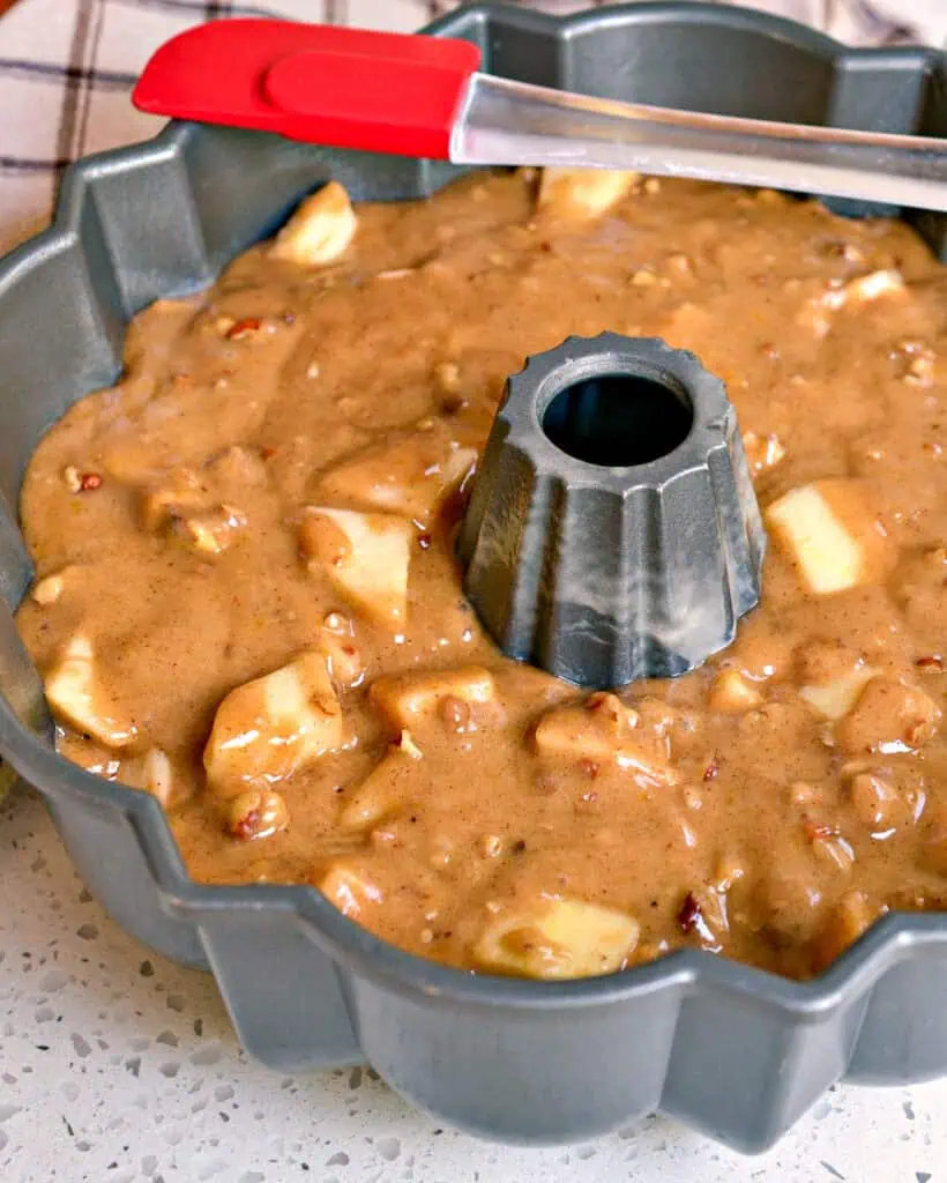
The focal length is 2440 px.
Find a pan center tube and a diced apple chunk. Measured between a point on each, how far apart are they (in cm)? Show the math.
Pan center tube: at (611, 514), depth ≈ 48.0 cm
Diced apple chunk: at (558, 940), depth ≈ 45.1 cm
Gap in the image plane ≈ 8.0 cm
Depth gap = 48.0 - 45.1 = 2.9 cm
Total distance = sqrt(gap in the image plane^2 + depth gap^2) = sqrt(8.0^2 + 2.9^2) = 8.5 cm
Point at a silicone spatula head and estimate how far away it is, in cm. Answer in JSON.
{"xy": [314, 84], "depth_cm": 56.6}
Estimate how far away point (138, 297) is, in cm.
57.0
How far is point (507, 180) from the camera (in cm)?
60.7
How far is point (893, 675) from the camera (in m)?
0.490
